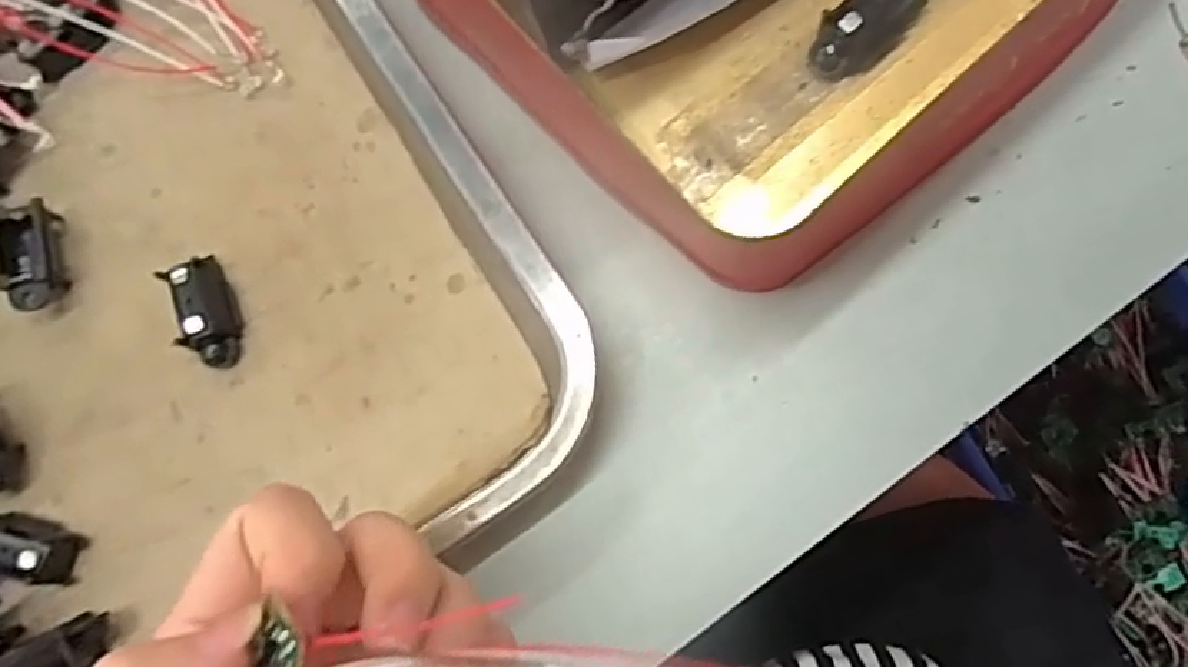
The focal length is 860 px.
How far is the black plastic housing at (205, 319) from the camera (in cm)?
27.8
